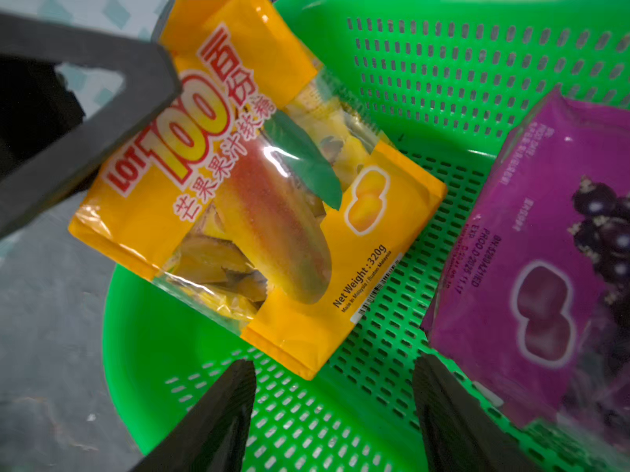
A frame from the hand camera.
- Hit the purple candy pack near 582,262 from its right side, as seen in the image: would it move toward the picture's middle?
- yes
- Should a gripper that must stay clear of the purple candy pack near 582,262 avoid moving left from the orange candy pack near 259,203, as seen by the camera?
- no
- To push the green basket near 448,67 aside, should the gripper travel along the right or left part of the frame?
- right
